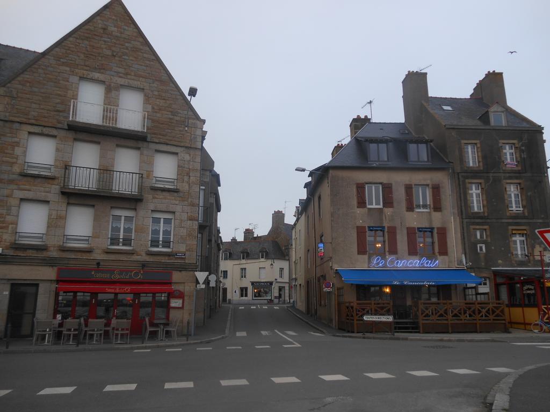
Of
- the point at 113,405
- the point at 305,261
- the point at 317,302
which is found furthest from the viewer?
the point at 305,261

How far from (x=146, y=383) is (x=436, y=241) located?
19.5m

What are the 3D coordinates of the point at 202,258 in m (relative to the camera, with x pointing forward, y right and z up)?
(27.11, -4.31, -3.16)

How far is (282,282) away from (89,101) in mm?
43395

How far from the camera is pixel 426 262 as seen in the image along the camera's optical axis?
24.3 m

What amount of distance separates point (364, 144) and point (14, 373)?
21278mm

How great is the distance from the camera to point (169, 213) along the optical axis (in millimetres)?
20406

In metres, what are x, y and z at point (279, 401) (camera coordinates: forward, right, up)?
(6.94, 0.07, -2.99)

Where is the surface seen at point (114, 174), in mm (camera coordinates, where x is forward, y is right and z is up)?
(19625, -6932, 1359)

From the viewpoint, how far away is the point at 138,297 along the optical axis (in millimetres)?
19172

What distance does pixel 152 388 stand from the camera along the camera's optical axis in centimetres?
805

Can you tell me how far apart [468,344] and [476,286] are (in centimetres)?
852

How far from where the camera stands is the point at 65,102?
19.4 metres

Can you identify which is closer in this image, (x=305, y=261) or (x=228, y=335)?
(x=228, y=335)

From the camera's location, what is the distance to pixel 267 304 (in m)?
52.3

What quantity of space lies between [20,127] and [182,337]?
425 inches

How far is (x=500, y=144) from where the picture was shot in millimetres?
26000

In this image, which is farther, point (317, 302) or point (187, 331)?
point (317, 302)

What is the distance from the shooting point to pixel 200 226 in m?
25.7

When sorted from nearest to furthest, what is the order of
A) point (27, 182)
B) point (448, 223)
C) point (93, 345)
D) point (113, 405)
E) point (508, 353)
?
point (113, 405) < point (508, 353) < point (93, 345) < point (27, 182) < point (448, 223)

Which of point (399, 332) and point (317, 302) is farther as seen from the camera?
point (317, 302)

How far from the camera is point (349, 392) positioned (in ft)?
24.7

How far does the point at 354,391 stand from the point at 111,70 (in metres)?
18.0
